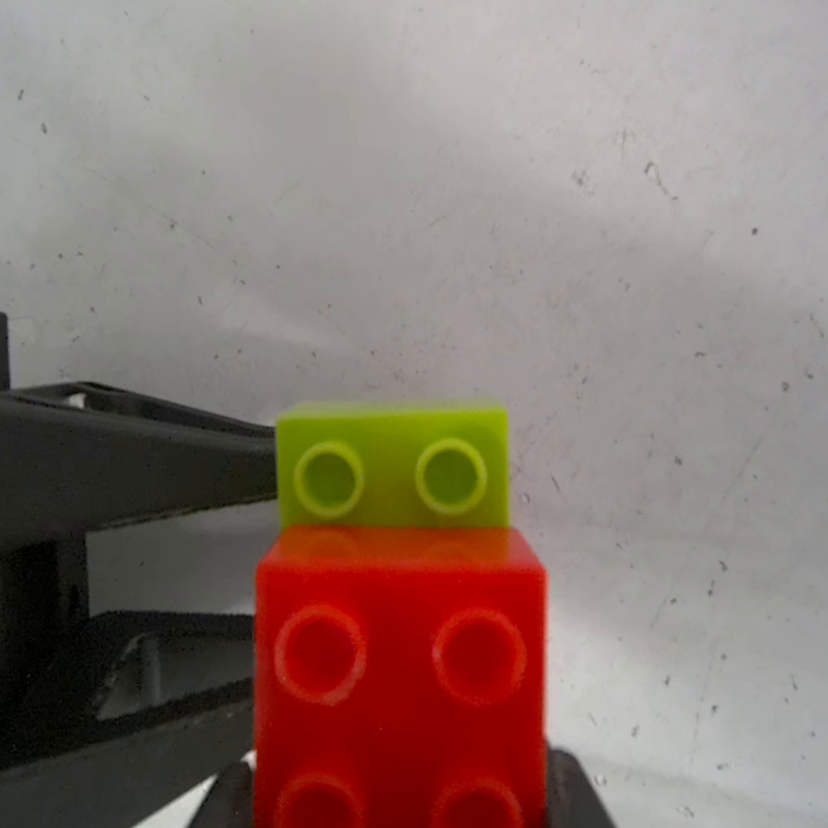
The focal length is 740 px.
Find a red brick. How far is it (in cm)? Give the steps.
Pixel: (395, 634)
Opposite edges: (255, 781), (543, 784)
Span in the image = sqrt((543 - 255)**2 + (784 - 781)**2) = 288 px
Real span ~ 3.1 cm
Distance from the camera = focal length * real span / span in the image = 740 * 3.1 / 288 = 8.0 cm
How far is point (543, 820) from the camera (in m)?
0.079
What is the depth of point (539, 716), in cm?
8.0
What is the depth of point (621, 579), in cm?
17.3
